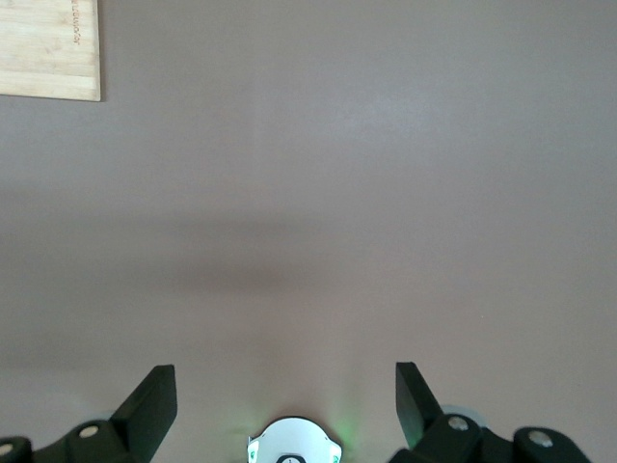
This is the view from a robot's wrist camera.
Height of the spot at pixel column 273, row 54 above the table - 0 millimetres
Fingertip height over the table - 506 millimetres
